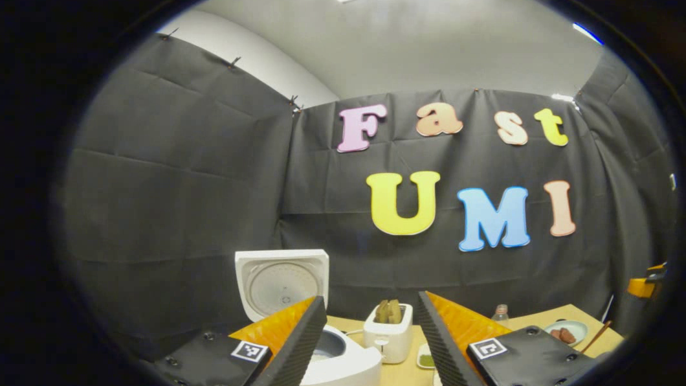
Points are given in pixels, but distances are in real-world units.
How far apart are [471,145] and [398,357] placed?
3.488 ft

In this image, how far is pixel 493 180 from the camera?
2.536 feet

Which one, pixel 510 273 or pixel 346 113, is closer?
pixel 510 273

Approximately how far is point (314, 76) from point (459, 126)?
2738mm

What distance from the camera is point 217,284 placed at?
0.772m

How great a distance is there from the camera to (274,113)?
4.256 feet

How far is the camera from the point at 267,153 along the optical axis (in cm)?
122.1

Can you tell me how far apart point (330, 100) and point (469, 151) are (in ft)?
9.316

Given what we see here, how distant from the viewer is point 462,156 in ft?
2.857

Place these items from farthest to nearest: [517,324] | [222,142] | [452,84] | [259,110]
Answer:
[452,84], [259,110], [222,142], [517,324]

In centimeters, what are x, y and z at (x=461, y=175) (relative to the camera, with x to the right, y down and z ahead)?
(55.0, -10.0, 85.1)

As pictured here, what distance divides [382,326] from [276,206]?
3.181 ft

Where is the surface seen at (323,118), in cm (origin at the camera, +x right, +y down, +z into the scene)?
(-14.8, -58.7, 136.1)

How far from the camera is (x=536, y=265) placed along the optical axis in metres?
0.564

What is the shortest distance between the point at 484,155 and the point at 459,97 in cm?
45.7

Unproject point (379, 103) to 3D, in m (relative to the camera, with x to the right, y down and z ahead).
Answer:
(0.216, -0.654, 1.195)

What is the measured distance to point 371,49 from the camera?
6.772 ft

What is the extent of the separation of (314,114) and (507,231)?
1.452 m

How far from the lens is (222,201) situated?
2.984ft

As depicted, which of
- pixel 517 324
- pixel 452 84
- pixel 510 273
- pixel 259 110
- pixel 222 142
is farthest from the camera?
pixel 452 84

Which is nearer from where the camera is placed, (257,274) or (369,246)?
(257,274)

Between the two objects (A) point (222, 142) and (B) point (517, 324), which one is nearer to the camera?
(B) point (517, 324)

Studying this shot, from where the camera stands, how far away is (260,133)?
117.8 cm
